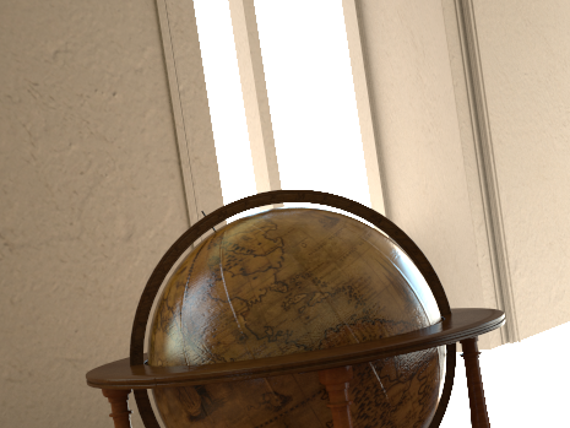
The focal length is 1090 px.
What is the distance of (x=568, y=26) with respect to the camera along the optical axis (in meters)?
13.2

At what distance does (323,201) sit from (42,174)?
10.1 feet

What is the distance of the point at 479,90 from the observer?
1094 cm

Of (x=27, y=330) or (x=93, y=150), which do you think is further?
(x=93, y=150)

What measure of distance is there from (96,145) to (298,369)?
3983 mm

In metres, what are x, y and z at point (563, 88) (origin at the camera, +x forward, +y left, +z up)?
(12.83, -3.26, 1.45)

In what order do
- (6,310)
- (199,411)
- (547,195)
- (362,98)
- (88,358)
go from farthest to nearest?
(547,195)
(362,98)
(88,358)
(6,310)
(199,411)

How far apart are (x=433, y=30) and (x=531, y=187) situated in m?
2.14

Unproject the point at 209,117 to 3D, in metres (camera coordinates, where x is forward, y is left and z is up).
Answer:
(7.47, 0.52, 0.65)

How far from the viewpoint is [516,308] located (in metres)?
10.9

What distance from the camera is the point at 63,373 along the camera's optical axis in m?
5.95

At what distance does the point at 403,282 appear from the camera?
10.1 ft

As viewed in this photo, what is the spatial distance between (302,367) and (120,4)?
14.9 feet

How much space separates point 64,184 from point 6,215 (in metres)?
0.47

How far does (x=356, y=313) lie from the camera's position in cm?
293

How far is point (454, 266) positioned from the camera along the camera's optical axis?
10.7 meters

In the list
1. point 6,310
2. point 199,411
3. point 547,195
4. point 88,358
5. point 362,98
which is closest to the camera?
point 199,411

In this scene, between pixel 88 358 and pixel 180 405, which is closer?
pixel 180 405

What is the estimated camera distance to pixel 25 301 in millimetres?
5806

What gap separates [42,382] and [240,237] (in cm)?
307

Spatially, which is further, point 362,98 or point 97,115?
point 362,98

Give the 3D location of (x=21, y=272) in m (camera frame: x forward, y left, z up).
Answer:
(5.82, 1.41, -0.32)

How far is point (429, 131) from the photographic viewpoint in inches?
426
